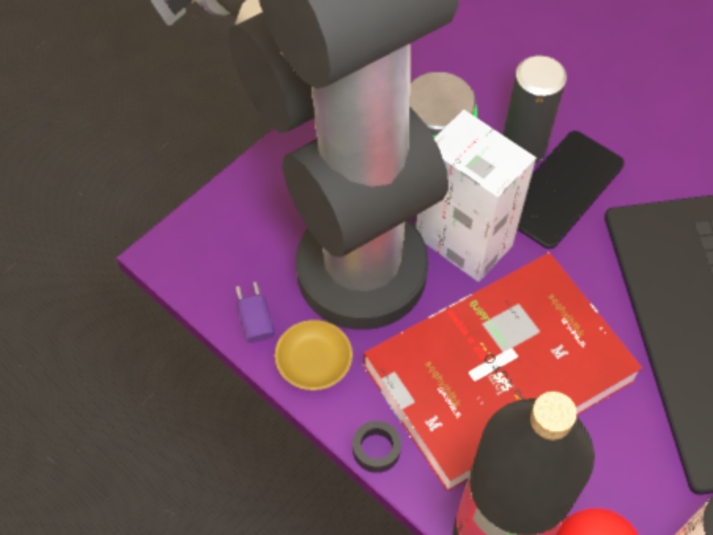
Note to self: check how much farther the phone seen at (565, 188) is from the camera than the bottle seen at (521, 487). [centimeters] Answer in JSON.
=> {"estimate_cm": 42.4}
The bowl seen at (314, 354) is how far from the camera in centimeters? Answer in JSON.
=> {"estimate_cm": 111.6}
How far is the spot at (95, 460) from me, looking through this camera in centimeters? Answer in JSON.
=> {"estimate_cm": 183.4}
Let me know the depth of the spot at (518, 384). [centimeters] Answer in JSON.
=> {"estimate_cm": 107.2}
For the spot at (365, 458) and the spot at (498, 531), whose distance to the camera is larger? Answer in JSON.
=> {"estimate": "spot at (365, 458)"}
Need depth of the spot at (614, 199) from the camera. [centimeters] Answer in JSON.
=> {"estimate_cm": 122.4}
How much distance separates the camera from the spot at (428, 62) in centimeters? Answer in JSON.
=> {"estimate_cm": 132.3}
how far away is the bottle seen at (521, 487) from the spot at (463, 228)
[centimeters] Answer in JSON.
=> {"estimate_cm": 37.4}
